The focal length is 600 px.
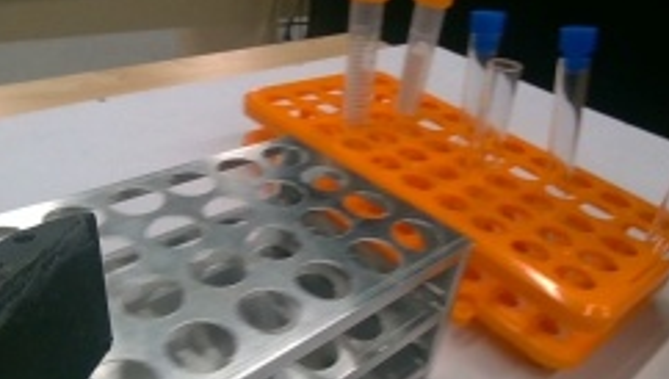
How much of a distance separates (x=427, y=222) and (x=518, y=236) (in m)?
0.070

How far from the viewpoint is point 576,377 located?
10.61 inches

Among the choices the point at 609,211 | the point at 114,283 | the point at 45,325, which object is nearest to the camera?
the point at 45,325

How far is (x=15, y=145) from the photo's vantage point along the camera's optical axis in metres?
0.376

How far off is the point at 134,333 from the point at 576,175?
0.271 metres

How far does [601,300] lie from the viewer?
240 mm

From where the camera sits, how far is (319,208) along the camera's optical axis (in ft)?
0.729

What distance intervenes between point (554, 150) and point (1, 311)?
30.3 cm

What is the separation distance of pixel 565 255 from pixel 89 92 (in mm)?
407

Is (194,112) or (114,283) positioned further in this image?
(194,112)

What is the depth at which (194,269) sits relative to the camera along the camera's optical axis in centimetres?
18.2

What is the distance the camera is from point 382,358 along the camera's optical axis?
0.209 metres

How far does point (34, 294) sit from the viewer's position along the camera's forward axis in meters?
0.071

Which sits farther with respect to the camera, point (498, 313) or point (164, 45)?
point (164, 45)

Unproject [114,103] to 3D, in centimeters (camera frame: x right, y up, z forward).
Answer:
(-16.2, 6.3, 44.8)

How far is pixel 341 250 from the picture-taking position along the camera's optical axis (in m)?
0.201

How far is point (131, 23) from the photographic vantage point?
171.6 centimetres

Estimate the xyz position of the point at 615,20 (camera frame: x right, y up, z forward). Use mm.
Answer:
(521, 312, 1127)

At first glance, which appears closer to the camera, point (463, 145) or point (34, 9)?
point (463, 145)

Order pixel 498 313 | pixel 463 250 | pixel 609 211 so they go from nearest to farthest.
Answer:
pixel 463 250
pixel 498 313
pixel 609 211

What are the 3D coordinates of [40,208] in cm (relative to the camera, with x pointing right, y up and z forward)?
(-9.7, -0.7, 19.7)

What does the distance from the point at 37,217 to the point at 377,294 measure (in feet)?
0.367

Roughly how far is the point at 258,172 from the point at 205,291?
3.01 inches
